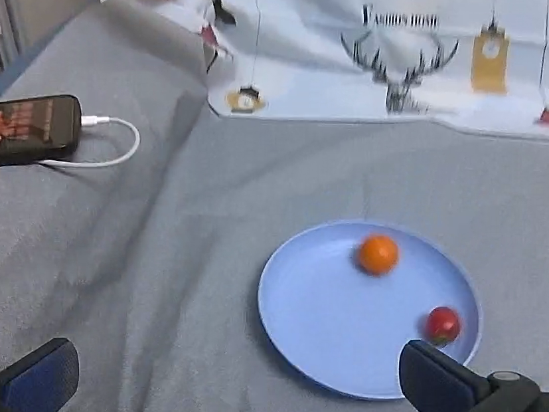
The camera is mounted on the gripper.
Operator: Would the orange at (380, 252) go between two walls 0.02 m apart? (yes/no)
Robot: no
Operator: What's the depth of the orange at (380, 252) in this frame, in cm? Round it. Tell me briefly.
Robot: Measured from the camera, the orange at (380, 252) is 44 cm away.
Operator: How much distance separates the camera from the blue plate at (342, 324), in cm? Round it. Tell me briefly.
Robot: The camera is separated from the blue plate at (342, 324) by 41 cm.
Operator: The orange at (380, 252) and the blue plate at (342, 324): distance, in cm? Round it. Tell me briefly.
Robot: The Euclidean distance from the orange at (380, 252) to the blue plate at (342, 324) measures 8 cm.
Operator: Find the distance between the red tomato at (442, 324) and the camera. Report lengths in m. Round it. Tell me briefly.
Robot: The red tomato at (442, 324) appears at a camera distance of 0.39 m.
